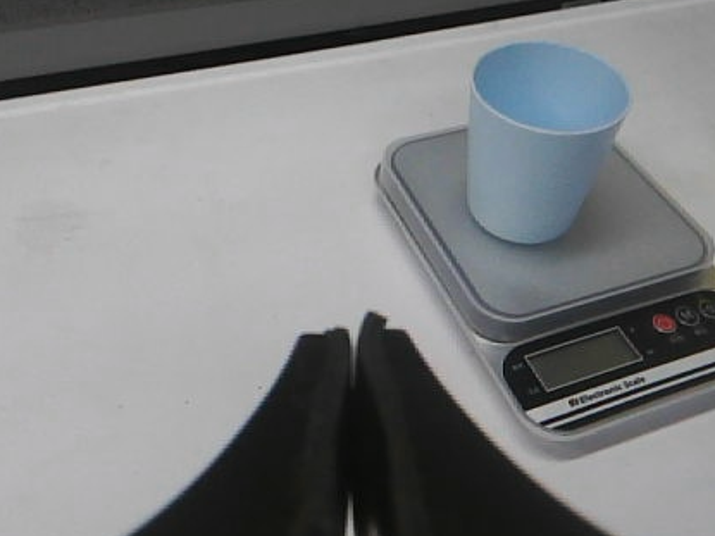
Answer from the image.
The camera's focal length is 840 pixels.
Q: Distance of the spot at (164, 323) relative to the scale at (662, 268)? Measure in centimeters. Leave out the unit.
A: 25.7
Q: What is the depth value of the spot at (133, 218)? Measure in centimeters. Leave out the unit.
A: 49.2
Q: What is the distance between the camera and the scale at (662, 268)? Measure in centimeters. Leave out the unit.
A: 43.5
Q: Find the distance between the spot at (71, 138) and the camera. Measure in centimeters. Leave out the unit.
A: 53.8
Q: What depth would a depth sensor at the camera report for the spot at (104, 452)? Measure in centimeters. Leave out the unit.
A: 38.9
